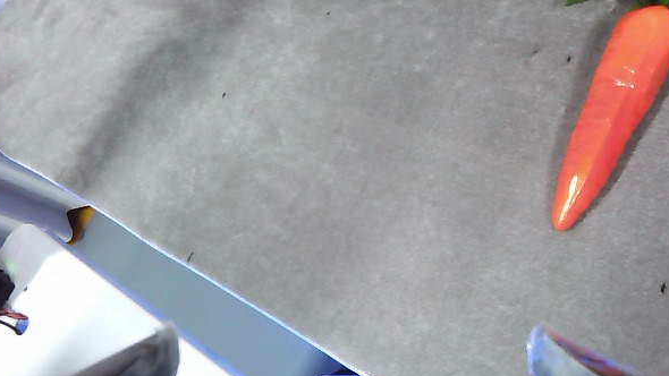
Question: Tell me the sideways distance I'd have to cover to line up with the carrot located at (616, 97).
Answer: Right 14.9cm.

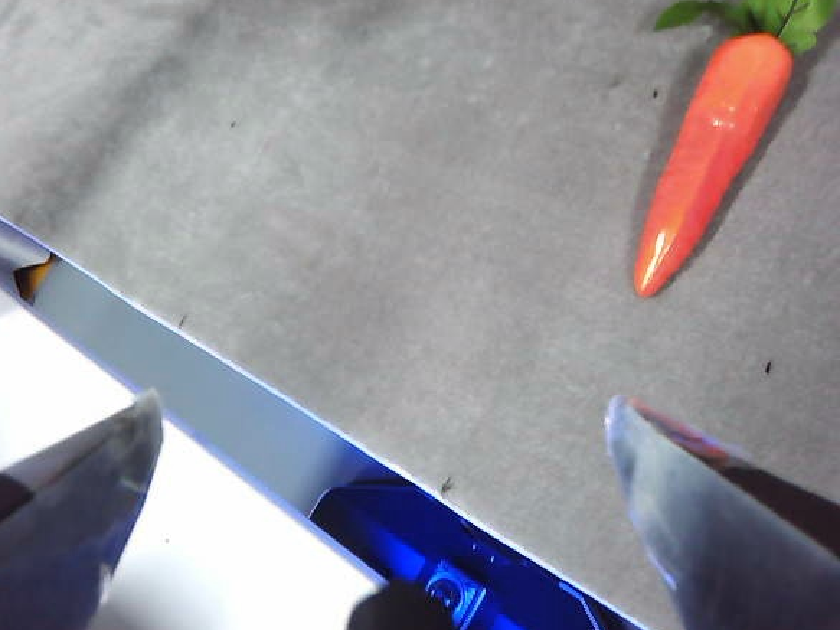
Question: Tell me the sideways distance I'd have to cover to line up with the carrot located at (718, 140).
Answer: Right 15.8cm.

